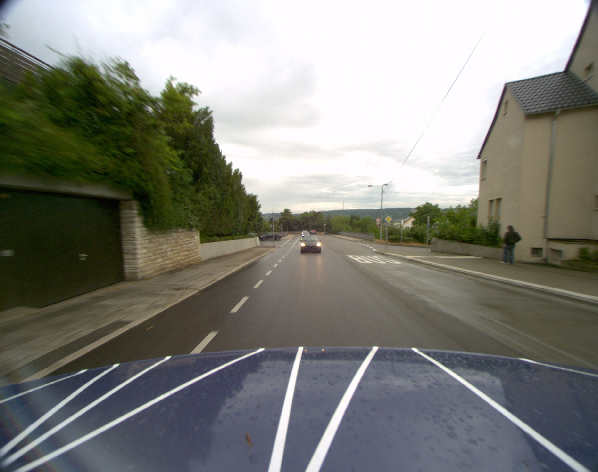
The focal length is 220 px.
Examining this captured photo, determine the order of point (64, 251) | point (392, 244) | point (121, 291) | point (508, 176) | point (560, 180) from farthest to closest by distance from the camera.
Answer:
1. point (392, 244)
2. point (508, 176)
3. point (560, 180)
4. point (121, 291)
5. point (64, 251)

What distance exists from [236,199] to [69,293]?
12.7 metres

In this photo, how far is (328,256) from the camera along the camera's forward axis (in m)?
15.4

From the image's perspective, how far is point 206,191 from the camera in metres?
12.5

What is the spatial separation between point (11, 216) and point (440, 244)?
21049 mm

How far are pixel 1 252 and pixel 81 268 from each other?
154cm

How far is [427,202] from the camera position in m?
53.3

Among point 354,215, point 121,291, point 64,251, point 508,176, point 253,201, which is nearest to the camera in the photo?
point 64,251

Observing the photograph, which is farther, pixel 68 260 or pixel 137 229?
pixel 137 229

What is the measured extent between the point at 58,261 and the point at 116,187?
7.41 feet

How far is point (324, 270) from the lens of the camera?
9.84m

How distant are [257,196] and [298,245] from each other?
8.39 metres

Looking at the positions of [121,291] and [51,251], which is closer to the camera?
[51,251]

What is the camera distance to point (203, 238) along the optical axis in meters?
13.2

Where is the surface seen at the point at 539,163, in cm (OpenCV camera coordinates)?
(1119, -335, 1014)

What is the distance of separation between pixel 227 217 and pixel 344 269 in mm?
10065

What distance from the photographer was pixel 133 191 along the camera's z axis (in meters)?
6.51

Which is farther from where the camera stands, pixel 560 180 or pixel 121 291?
pixel 560 180

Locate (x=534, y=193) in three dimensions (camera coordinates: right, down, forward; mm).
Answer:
(11104, -1980, 10286)

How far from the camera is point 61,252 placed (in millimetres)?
5335

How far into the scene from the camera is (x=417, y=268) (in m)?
11.3

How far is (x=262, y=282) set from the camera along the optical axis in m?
7.70

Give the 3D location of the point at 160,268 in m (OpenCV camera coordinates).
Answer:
(-5.17, 1.23, 8.32)
